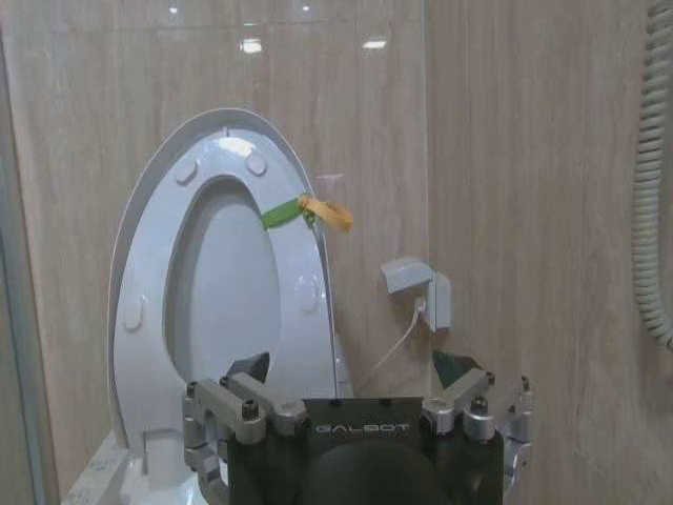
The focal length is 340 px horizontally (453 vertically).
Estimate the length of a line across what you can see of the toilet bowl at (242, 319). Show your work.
True size ≈ 38.3 cm
Edges: (110, 296), (335, 336)
Size in pixels = √((335 − 110)² + (336 − 296)²) = 229 px
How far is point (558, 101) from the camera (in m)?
0.442
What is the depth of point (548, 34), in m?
0.457
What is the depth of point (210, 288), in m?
0.644
